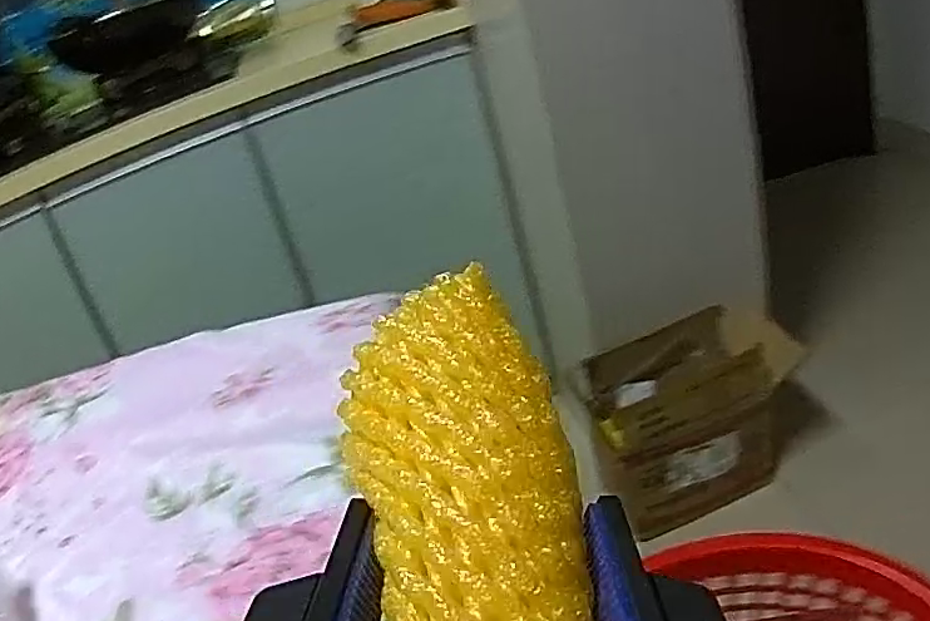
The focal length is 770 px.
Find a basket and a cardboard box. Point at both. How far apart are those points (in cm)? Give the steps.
Basket: at (836, 612), depth ≈ 30.3 cm
Cardboard box: at (682, 420), depth ≈ 108.6 cm
Gap across the image ≈ 12.9 cm
Depth gap = 108.6 − 30.3 = 78.3 cm
Total distance = √(gap across the image² + depth gap²) = √(12.9² + 78.3²) = 79.4 cm
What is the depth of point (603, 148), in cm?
103.4
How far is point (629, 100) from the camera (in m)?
1.010
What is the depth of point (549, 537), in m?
0.103
